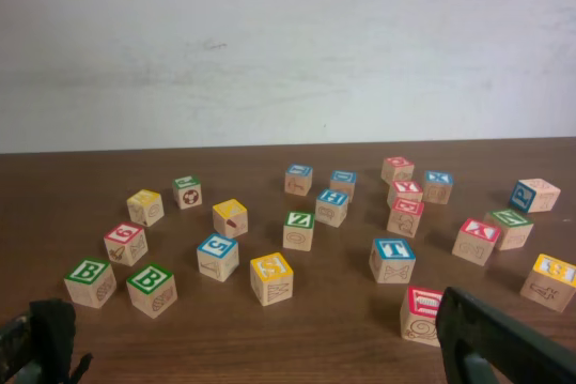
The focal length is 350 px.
- narrower than 7 cm, the block at 271,275? Format: JSON
- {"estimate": true}
- Give the depth of the block at 271,275 relative to the camera. [cm] Format: JSON
- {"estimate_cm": 30.0}
- the wooden cube at 151,283, width
[cm] Format: JSON
- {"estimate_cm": 4.4}
